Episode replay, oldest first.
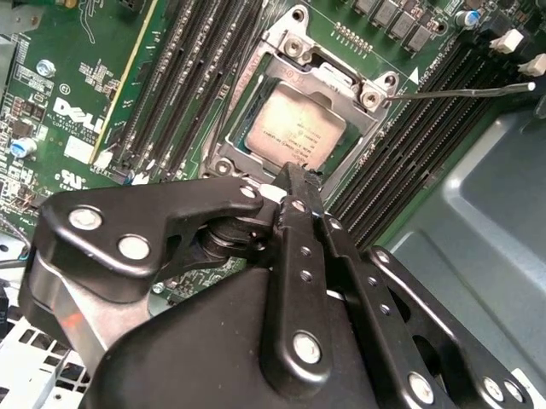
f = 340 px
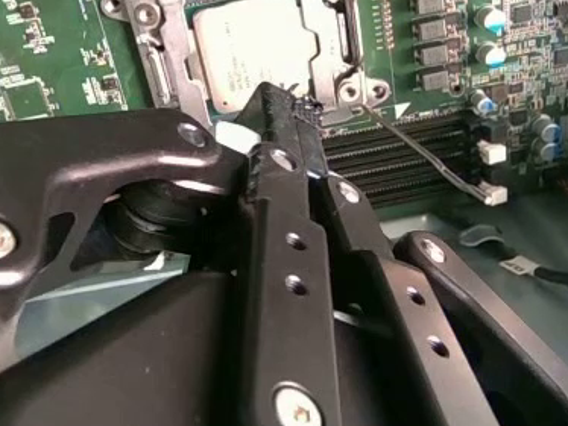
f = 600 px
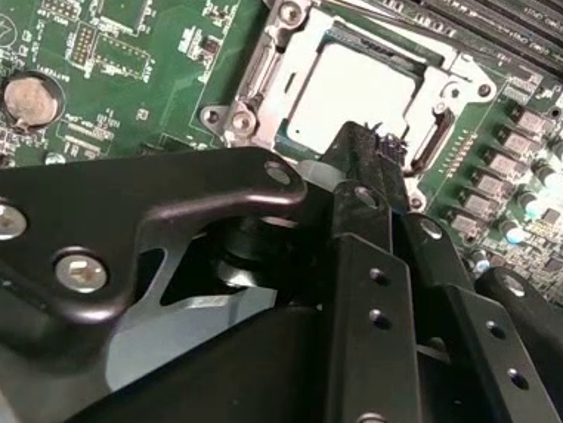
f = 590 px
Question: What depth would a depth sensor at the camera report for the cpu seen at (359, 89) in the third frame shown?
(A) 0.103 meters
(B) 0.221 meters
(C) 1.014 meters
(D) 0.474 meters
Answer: B

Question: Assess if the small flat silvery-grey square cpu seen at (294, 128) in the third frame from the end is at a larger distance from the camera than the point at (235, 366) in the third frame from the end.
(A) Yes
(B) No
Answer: A

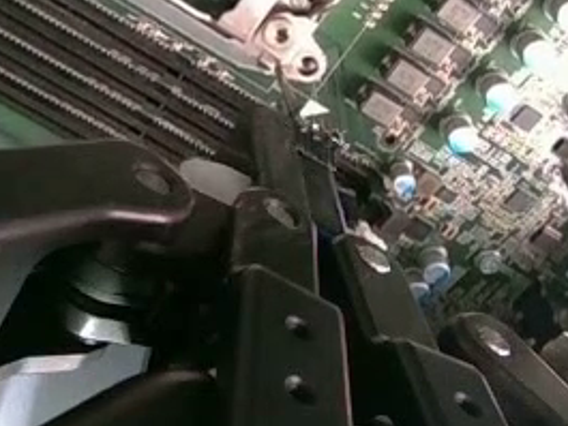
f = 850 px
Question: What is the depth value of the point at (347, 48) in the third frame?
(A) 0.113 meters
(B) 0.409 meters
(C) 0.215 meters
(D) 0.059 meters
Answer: C

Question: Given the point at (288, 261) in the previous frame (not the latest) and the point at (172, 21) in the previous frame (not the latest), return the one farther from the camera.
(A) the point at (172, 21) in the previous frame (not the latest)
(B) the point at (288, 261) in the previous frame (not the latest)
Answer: A

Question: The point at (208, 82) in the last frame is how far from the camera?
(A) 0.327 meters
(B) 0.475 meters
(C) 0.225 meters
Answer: C

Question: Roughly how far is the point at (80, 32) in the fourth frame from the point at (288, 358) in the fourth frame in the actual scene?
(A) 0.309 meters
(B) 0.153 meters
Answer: B

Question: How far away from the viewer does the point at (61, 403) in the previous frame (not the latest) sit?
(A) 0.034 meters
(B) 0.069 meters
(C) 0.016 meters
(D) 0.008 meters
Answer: B

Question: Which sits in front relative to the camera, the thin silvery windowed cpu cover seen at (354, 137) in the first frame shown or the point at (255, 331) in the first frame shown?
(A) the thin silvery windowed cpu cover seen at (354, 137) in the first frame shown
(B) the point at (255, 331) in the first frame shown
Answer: B

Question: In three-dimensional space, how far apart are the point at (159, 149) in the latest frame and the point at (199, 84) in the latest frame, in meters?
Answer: 0.022 meters

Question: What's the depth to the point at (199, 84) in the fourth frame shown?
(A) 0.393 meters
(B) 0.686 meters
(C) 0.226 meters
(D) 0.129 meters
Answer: C

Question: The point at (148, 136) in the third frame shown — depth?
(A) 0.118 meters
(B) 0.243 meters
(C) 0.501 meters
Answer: B

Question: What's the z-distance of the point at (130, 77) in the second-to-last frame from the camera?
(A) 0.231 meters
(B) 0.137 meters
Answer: A

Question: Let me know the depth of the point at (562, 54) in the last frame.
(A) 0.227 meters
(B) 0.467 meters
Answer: A

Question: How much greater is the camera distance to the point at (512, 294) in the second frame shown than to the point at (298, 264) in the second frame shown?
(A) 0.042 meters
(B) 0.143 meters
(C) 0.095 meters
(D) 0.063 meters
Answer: B

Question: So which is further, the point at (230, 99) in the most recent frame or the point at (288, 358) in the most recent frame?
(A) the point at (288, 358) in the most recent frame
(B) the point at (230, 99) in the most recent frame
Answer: B

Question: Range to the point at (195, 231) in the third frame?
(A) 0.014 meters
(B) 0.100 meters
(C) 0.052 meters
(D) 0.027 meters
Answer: B

